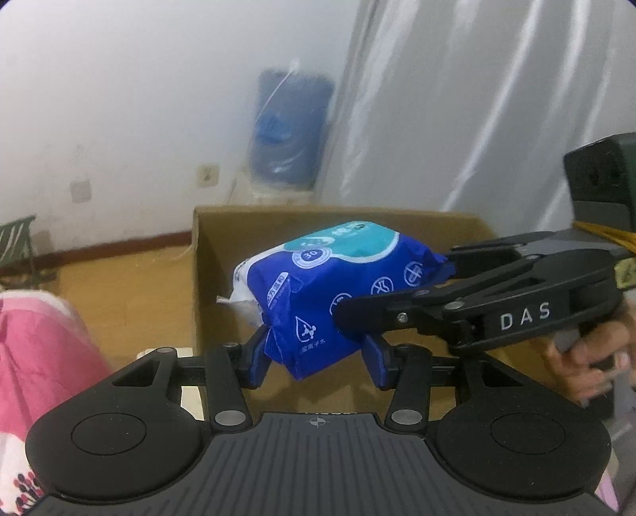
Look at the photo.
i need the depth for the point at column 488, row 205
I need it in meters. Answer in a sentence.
The depth of the point at column 488, row 205 is 0.419 meters.
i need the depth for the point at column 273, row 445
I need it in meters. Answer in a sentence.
The depth of the point at column 273, row 445 is 0.052 meters.
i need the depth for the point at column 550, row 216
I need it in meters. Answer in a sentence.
The depth of the point at column 550, row 216 is 0.369 meters.
